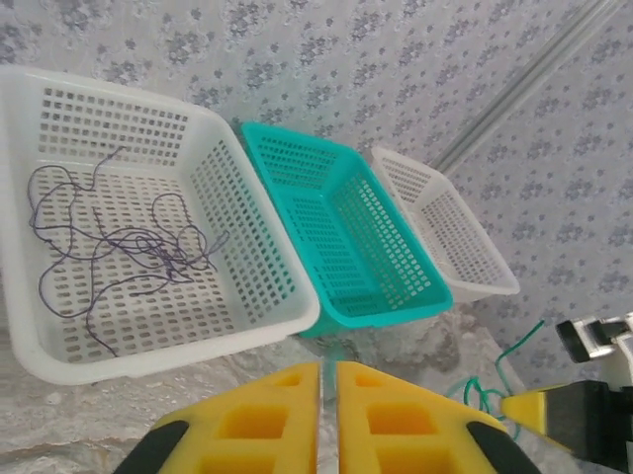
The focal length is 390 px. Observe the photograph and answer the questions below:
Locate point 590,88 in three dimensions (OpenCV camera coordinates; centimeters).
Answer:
(51.9, -28.7, 73.8)

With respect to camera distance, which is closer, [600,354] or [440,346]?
[600,354]

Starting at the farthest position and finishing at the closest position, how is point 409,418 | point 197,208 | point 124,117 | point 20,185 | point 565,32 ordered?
1. point 565,32
2. point 197,208
3. point 124,117
4. point 20,185
5. point 409,418

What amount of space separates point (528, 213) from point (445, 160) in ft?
0.756

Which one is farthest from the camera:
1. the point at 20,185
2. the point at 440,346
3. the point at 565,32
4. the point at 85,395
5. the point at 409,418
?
the point at 565,32

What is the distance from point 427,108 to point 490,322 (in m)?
0.488

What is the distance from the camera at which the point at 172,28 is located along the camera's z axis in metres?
0.471

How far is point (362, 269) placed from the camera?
67.8cm

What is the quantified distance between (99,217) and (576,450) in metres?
0.528

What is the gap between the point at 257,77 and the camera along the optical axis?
1.879 feet

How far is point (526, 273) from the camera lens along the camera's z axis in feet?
2.667

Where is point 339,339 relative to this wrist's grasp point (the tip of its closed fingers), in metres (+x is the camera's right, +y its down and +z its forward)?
(0.025, 0.109, 0.456)

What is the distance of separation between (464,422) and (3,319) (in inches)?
16.16

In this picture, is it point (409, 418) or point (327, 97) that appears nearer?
point (409, 418)

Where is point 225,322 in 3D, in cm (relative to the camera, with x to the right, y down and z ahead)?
(-11.3, 9.9, 45.4)

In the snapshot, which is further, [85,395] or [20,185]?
[20,185]

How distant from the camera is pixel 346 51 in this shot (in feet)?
1.963

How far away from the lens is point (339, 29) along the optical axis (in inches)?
22.14

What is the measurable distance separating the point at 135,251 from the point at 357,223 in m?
0.386

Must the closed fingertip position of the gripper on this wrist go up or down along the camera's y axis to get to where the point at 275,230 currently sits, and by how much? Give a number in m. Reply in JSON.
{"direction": "up", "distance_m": 0.043}

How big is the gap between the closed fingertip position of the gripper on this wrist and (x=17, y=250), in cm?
29.2

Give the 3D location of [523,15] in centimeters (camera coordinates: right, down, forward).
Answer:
(36.1, -39.8, 68.5)

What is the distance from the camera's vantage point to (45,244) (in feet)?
1.288

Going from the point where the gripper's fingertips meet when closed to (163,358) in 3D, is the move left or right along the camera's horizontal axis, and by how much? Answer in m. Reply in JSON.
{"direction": "left", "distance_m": 0.119}

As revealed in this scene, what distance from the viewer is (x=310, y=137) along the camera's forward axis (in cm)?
66.5

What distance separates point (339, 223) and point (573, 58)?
0.573 metres

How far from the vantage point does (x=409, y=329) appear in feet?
2.143
